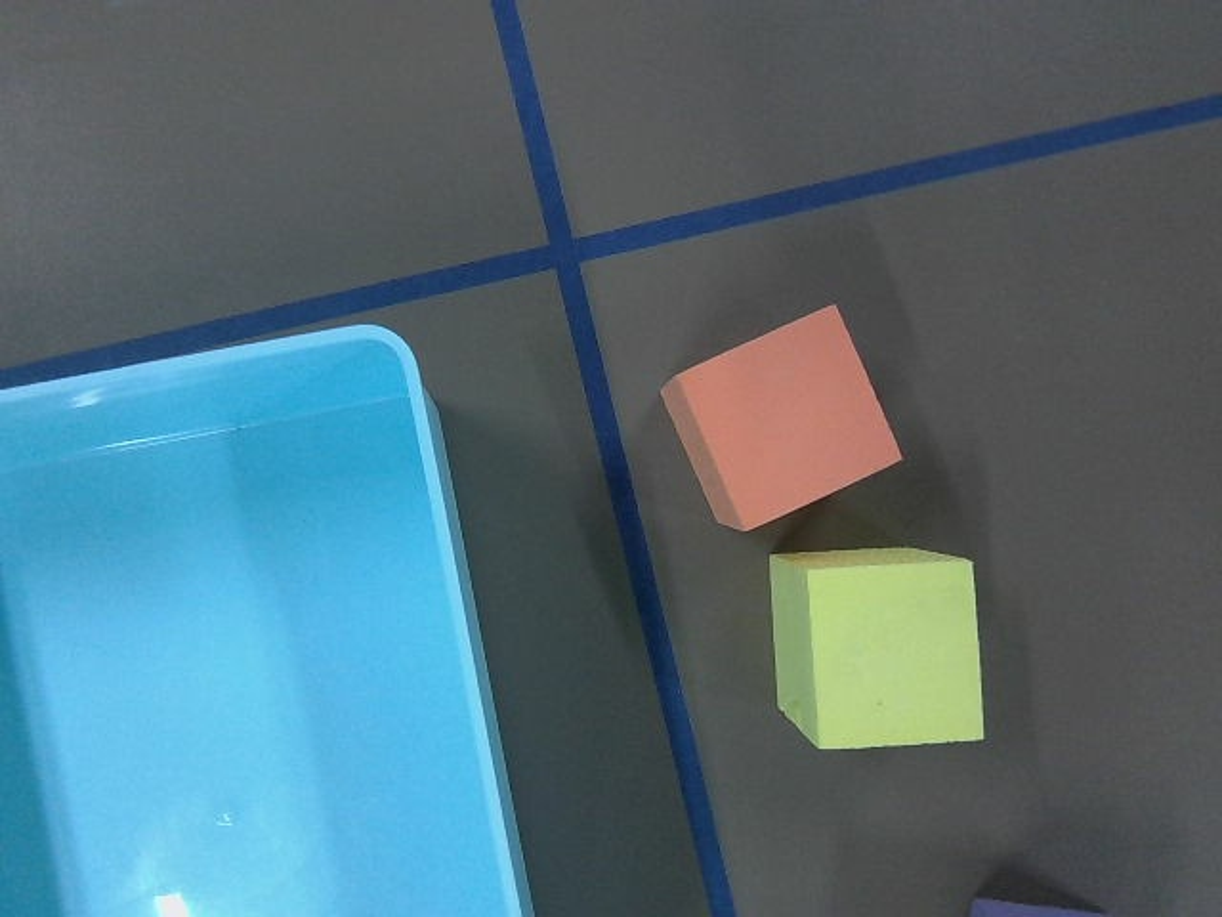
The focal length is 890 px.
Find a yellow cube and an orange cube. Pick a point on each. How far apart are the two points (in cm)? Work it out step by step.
Yellow cube: pixel (877, 646), depth ≈ 31.3 cm
Orange cube: pixel (783, 415), depth ≈ 31.5 cm
Gap in the image plane ≈ 8.8 cm
Depth gap = 31.5 − 31.3 = 0.2 cm
Total distance = √(gap in the image plane² + depth gap²) = √(8.8² + 0.2²) = 8.8 cm
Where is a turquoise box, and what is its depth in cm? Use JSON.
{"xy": [231, 629], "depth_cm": 35.6}
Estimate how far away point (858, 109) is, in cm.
37.5
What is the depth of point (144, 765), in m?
0.352
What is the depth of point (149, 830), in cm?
35.2
